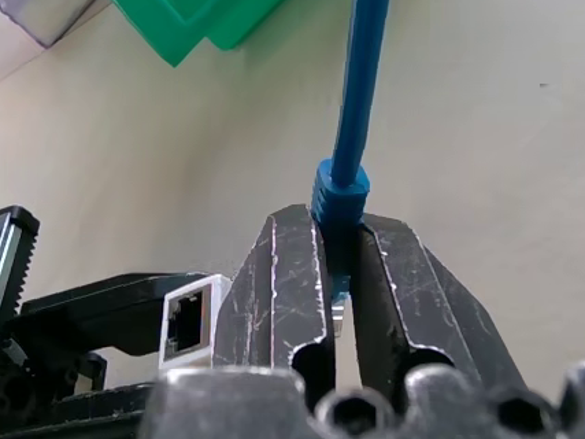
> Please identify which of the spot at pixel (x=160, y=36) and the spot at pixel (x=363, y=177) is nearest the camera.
the spot at pixel (x=363, y=177)
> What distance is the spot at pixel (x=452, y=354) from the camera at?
approx. 0.063 m
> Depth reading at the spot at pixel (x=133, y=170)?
approx. 0.230 m
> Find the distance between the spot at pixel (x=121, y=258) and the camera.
approx. 0.210 m
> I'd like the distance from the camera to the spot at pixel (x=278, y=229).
approx. 0.086 m
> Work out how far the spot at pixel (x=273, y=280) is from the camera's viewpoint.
approx. 0.072 m
